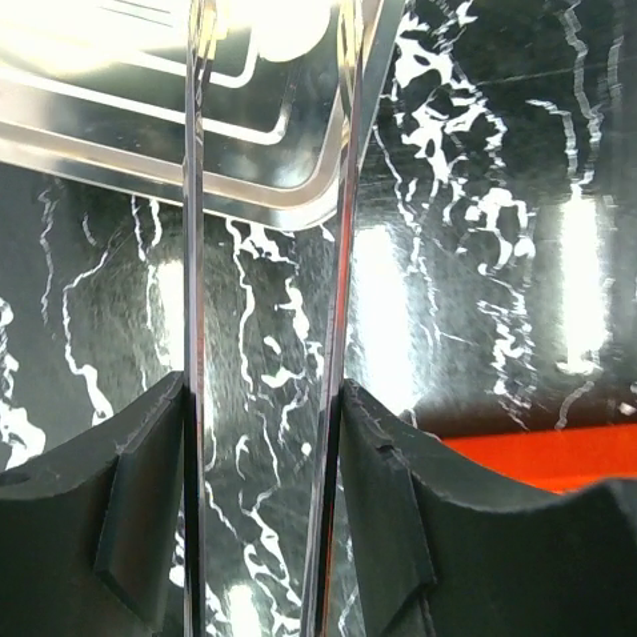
Q1. what sideways move puts the gripper in line with the silver tray near x=53, y=84?
A1. Left by 0.111 m.

Q2. Could you estimate how far the silver tray near x=53, y=84 is from the camera?
A2. 0.264 m.

